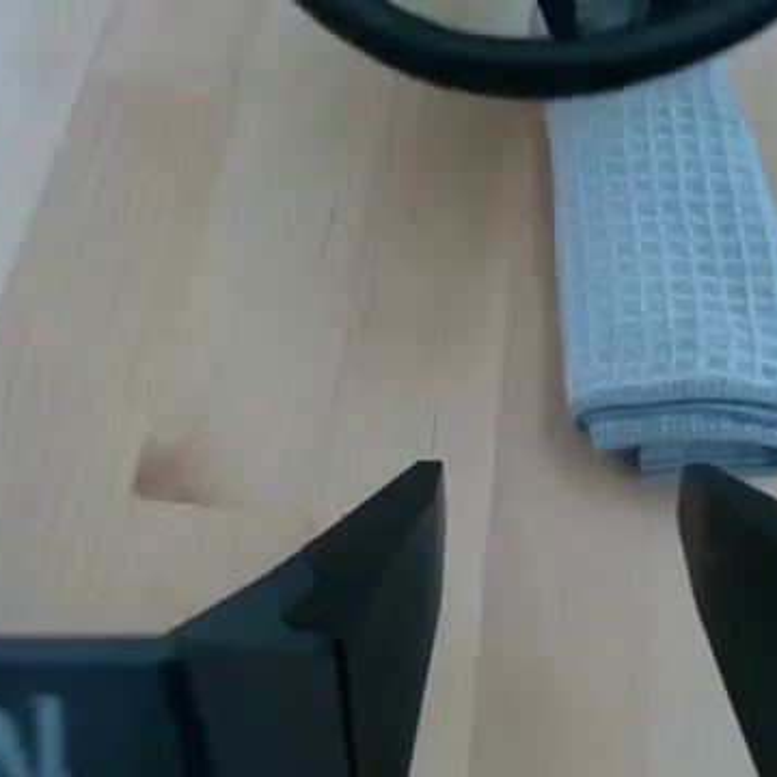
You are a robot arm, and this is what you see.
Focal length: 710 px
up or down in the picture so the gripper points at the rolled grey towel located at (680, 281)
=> Up
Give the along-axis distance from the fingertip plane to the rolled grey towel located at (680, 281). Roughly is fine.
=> 9 cm
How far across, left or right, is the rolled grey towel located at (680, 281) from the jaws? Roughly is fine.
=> Right 4 cm
